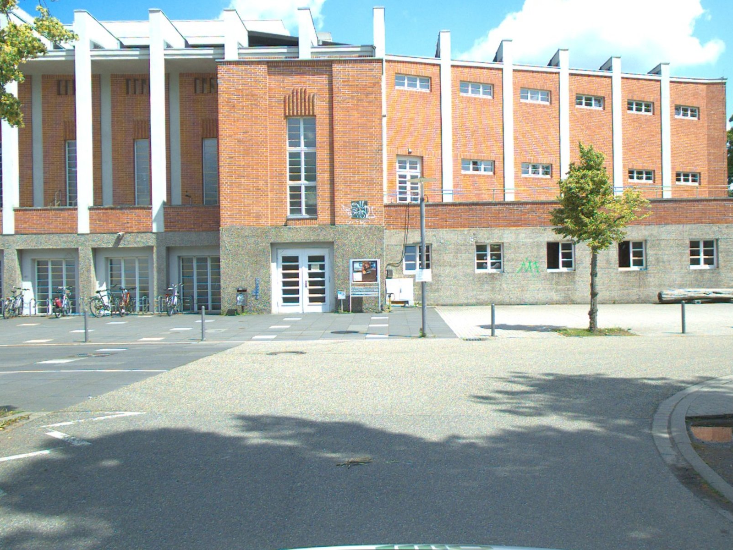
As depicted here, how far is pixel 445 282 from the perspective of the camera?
30.3 m

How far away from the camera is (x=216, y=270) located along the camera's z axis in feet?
100

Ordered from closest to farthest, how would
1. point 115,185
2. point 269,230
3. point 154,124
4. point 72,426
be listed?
1. point 72,426
2. point 269,230
3. point 154,124
4. point 115,185

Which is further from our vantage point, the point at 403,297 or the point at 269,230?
the point at 403,297

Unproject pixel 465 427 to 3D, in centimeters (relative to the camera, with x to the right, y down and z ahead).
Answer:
(95, 139, 705)

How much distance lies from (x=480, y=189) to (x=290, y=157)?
9725 mm

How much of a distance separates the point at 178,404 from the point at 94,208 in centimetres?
2338

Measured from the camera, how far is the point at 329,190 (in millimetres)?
27645

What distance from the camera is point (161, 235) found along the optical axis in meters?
29.8

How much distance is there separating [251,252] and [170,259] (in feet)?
14.8

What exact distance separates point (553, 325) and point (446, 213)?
10182mm

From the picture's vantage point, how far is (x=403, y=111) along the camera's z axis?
31.9 m

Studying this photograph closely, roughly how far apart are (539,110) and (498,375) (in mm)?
26502

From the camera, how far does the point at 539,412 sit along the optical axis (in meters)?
7.96

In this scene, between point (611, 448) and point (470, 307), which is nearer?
point (611, 448)

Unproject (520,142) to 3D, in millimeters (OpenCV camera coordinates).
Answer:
(7202, -5884, 34320)

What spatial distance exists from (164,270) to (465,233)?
40.0ft

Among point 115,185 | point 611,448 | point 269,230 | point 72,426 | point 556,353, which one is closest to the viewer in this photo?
point 611,448

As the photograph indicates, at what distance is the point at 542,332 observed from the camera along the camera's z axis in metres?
19.4

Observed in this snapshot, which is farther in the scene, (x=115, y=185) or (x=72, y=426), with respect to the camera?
(x=115, y=185)

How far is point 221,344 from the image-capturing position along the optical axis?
17769 millimetres

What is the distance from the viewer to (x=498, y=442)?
6.57 m

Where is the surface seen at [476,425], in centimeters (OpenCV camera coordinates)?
(110, 143, 736)
